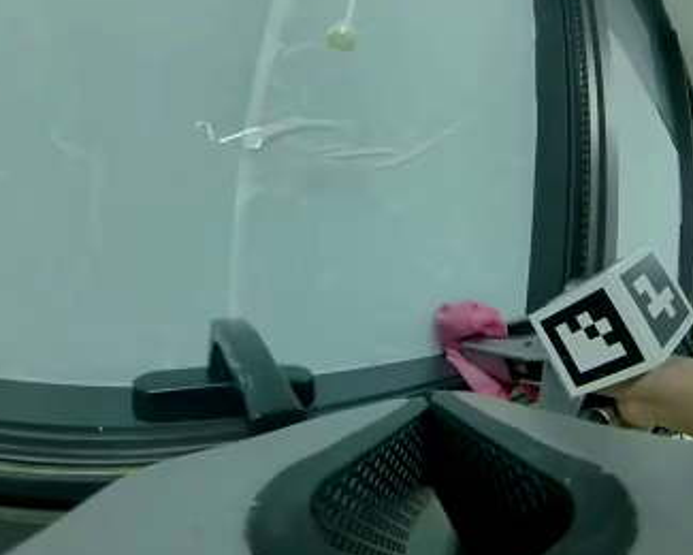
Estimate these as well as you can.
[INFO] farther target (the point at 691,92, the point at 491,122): The point at 691,92
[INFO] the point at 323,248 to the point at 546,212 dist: 32 cm
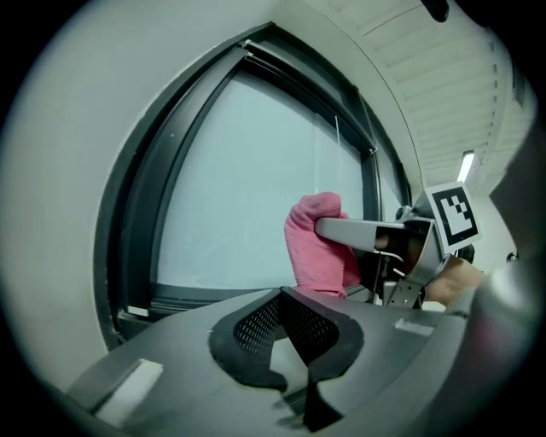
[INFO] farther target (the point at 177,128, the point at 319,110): The point at 319,110
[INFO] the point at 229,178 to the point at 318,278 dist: 27 cm
